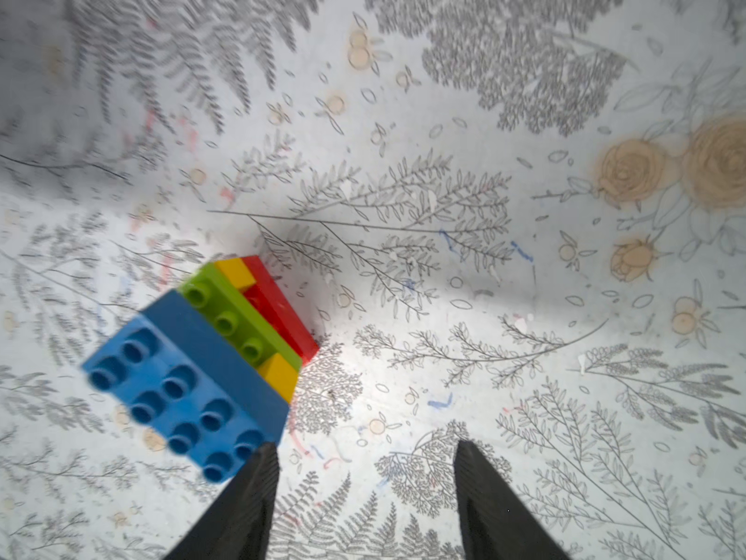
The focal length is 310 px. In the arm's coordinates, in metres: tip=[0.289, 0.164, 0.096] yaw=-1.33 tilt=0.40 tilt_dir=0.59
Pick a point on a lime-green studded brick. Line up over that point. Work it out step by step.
Lime-green studded brick: pixel (210, 292)
Where the gripper would land: (388, 361)
Gap right in the picture ≈ -0.073 m
Gap up in the picture ≈ 0.042 m
Picture right, in the arm's axes = (cos(yaw), sin(yaw)) = (cos(-1.33), sin(-1.33)) = (0.238, -0.971)
Picture up, in the arm's axes = (-sin(yaw), cos(yaw)) = (0.971, 0.238)
Move = gap right * picture right + gap up * picture up = -0.073 * (0.238, -0.971) + 0.042 * (0.971, 0.238) = (0.023, 0.081) m
New position = tip + move = (0.289, 0.164) + (0.023, 0.081) = (0.312, 0.245) m
Length of the move = sqrt(0.023^2 + 0.081^2) = 0.084 m
Lined up before the move (within 0.02 m)? 0.084 >= 0.02, so no
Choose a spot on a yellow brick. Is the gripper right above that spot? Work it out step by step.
Yellow brick: pixel (275, 370)
Where the gripper would land: (388, 361)
Gap right in the picture ≈ -0.046 m
Gap up in the picture ≈ 0.010 m, ignoring height (the point only appears below the landing spot because of the viewpoint)
Picture right, in the arm's axes = (cos(yaw), sin(yaw)) = (cos(-1.33), sin(-1.33)) = (0.238, -0.971)
Picture up, in the arm's axes = (-sin(yaw), cos(yaw)) = (0.971, 0.238)
Move = gap right * picture right + gap up * picture up = -0.046 * (0.238, -0.971) + 0.010 * (0.971, 0.238) = (-0.001, 0.047) m
New position = tip + move = (0.289, 0.164) + (-0.001, 0.047) = (0.288, 0.211) m
Length of the move = sqrt((-0.001)^2 + 0.047^2) = 0.047 m
Lined up (within 0.02 m)? 0.047 >= 0.02, so no
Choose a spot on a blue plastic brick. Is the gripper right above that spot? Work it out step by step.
Blue plastic brick: pixel (169, 366)
Where the gripper would land: (388, 361)
Gap right in the picture ≈ -0.065 m
Gap up in the picture ≈ 0.023 m
Picture right, in the arm's axes = (cos(yaw), sin(yaw)) = (cos(-1.33), sin(-1.33)) = (0.238, -0.971)
Picture up, in the arm's axes = (-sin(yaw), cos(yaw)) = (0.971, 0.238)
Move = gap right * picture right + gap up * picture up = -0.065 * (0.238, -0.971) + 0.023 * (0.971, 0.238) = (0.007, 0.069) m
New position = tip + move = (0.289, 0.164) + (0.007, 0.069) = (0.296, 0.233) m
Length of the move = sqrt(0.007^2 + 0.069^2) = 0.069 m
Lined up (within 0.02 m)? 0.069 >= 0.02, so no
